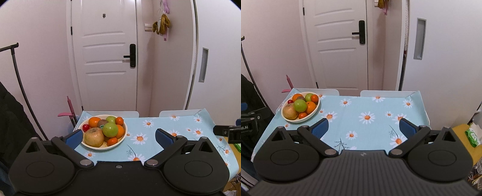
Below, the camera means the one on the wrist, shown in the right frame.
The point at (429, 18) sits 34.3 centimetres from the camera.
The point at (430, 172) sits 3.6 centimetres from the camera.
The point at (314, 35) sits 115.9 centimetres from the camera.
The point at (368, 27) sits 107.5 centimetres from the camera.
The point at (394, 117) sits 42.5 centimetres from the camera.
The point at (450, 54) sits 42.0 centimetres from the camera.
